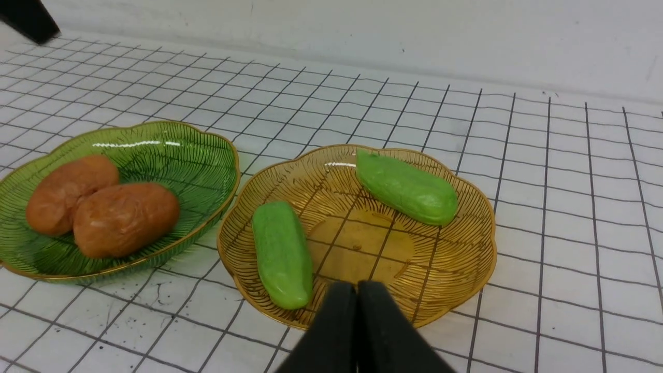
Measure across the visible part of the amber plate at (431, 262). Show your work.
Actual size ≈ 24.7 cm
Edges: (217, 238), (494, 234)
Size in pixels = √((494 - 217)² + (238 - 234)²) = 277 px
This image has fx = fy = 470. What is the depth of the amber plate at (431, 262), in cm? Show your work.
Depth = focal length · actual size / size in pixels = 470 · 24.7 / 277 = 41.9 cm
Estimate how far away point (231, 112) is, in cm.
67.6
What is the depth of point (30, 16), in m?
0.409
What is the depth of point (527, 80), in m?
0.698
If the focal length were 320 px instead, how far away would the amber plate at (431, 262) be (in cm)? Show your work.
Depth = focal length · actual size / size in pixels = 320 · 24.7 / 277 = 28.5 cm
